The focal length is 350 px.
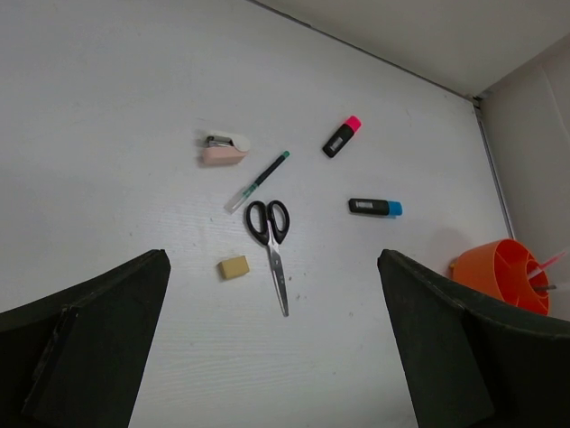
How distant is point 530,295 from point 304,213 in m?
0.404

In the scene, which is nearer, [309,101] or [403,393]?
[403,393]

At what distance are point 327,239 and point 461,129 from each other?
521mm

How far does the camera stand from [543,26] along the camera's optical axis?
0.723 metres

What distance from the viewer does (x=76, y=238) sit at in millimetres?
368

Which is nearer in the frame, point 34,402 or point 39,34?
point 34,402

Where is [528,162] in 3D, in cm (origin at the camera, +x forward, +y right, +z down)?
(82.8, 58.1, -12.3)

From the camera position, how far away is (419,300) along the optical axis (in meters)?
0.107

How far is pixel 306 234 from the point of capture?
1.677 feet

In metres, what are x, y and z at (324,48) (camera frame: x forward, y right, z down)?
(0.682, 0.076, -0.320)

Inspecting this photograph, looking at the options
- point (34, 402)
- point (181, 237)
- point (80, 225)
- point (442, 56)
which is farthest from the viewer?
point (442, 56)

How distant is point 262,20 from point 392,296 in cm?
62.1

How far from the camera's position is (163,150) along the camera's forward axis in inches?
17.65

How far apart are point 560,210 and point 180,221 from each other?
0.801 m

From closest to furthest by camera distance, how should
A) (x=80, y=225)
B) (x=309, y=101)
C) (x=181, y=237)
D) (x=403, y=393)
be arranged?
(x=80, y=225) → (x=181, y=237) → (x=403, y=393) → (x=309, y=101)

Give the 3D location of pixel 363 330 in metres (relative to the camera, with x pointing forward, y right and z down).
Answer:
(0.504, 0.112, 0.167)

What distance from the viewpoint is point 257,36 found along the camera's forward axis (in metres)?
0.603

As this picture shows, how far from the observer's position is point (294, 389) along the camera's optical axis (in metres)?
0.426

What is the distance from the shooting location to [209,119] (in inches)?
19.59

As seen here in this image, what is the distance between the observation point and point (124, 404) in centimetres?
11.0

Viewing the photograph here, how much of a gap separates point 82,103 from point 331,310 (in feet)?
1.346

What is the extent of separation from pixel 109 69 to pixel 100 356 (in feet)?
1.484

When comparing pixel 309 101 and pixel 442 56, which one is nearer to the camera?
pixel 309 101
